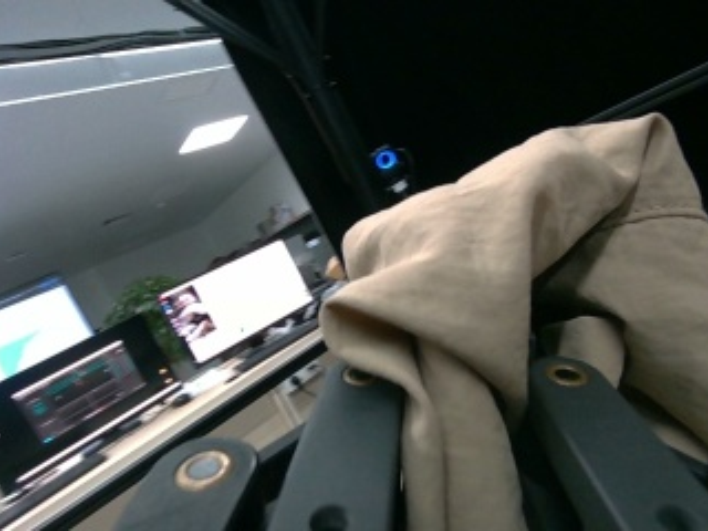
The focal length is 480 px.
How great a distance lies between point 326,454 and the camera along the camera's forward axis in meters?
0.059

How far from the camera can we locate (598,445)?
0.186 feet

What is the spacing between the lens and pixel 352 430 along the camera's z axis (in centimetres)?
6.3

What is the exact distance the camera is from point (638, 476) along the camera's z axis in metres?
0.051

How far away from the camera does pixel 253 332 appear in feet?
8.627

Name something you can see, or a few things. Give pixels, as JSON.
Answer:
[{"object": "cloth", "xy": [549, 279]}]

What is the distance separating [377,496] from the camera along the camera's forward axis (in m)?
0.052

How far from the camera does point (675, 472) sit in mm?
51

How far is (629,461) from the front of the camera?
5.4cm
